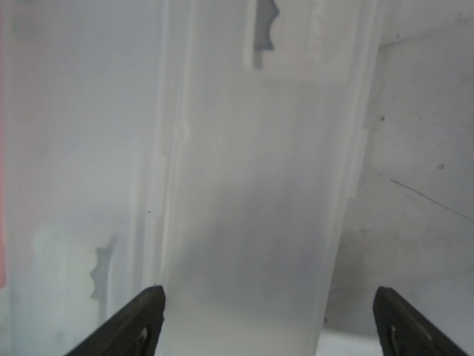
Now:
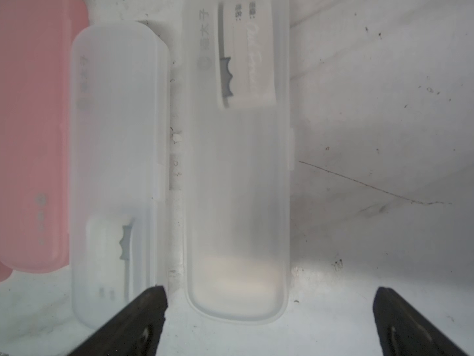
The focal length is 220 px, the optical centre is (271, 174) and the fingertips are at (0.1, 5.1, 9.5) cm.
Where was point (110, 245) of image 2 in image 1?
[75, 275]
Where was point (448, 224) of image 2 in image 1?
out of view
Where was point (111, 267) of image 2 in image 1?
[77, 307]
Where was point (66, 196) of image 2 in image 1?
out of view
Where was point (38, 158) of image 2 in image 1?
out of view
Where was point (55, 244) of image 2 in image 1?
out of view
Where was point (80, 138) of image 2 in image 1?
[18, 89]
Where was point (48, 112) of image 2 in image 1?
out of view
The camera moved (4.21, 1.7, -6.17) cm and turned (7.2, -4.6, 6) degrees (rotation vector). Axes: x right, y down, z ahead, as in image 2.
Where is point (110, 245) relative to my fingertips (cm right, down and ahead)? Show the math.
Match in image 1: (75, 275)
Lens distortion: small
Corrected for the turn = (75, 275) rotated by (-7.2, 4.6, -6) degrees = (105, 322)
Shift in y = 322 - 245 = 77 px
Pixels from centre = 322 - 174 = 148 px
Depth = (focal length * move down - pixels from centre * move ahead) / shift = (220 * 1.7 - 148 * (-6.17)) / 77 = (374 - (-913.16)) / 77 = 1287.16 / 77 = 16.7 cm
Right of the camera ~ -12.2 cm
Down from the camera ~ 5.0 cm
Offset = (right, down, depth) - fingertips = (-12.2, 5.0, 16.7) - (0.1, 5.1, 9.5) = (-12.3, -0.1, 7.2) cm
Between the fingers? no
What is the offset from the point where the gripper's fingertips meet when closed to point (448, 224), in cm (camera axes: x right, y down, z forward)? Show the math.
Match in image 1: out of view, so can't triangulate
Depth ~ 13.9 cm
Right of the camera ~ 11.3 cm
Down from the camera ~ 3.0 cm
Offset = (right, down, depth) - fingertips = (11.3, 3.0, 13.9) - (0.1, 5.1, 9.5) = (11.2, -2.1, 4.4) cm
Between the fingers? no
